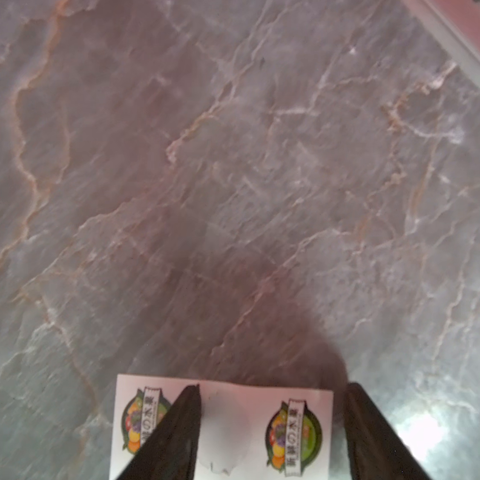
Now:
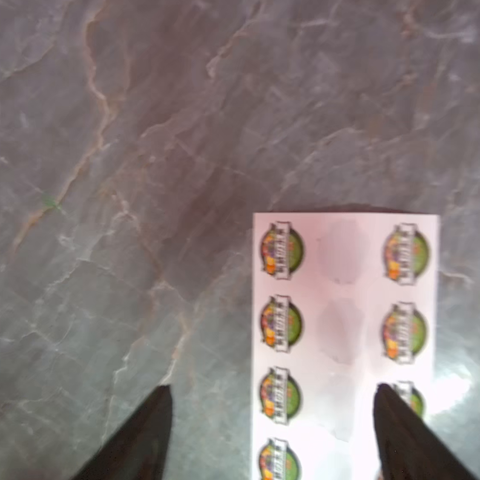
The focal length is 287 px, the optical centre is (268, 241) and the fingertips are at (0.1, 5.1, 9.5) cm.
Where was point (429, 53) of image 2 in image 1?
[418, 152]
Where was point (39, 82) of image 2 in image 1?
out of view
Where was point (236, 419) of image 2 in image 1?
out of view
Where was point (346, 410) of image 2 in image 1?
out of view
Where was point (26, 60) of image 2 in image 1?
out of view
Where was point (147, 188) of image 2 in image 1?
[84, 292]
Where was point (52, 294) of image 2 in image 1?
out of view
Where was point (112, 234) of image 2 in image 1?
[31, 352]
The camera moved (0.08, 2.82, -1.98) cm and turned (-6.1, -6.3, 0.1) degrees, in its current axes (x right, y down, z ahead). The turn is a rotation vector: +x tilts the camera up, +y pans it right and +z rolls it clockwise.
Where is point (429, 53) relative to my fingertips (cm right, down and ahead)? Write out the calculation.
In image 1: (418, 152)
Lens distortion: small, but non-square pixels can throw off triangulation
Depth: about 11.1 cm
Right of the camera: about 6.3 cm
Down from the camera: about -6.8 cm
From the fingertips = (right, down, depth) - fingertips = (6.3, -6.8, 11.1) - (0.1, 5.1, 9.5) = (6.2, -11.9, 1.6) cm
Between the fingers? no
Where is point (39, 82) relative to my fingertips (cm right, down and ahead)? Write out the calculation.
In image 1: out of view, so can't triangulate
Depth: about 13.4 cm
Right of the camera: about -10.7 cm
Down from the camera: about -6.9 cm
From the fingertips = (right, down, depth) - fingertips = (-10.7, -6.9, 13.4) - (0.1, 5.1, 9.5) = (-10.8, -12.0, 3.9) cm
Between the fingers? no
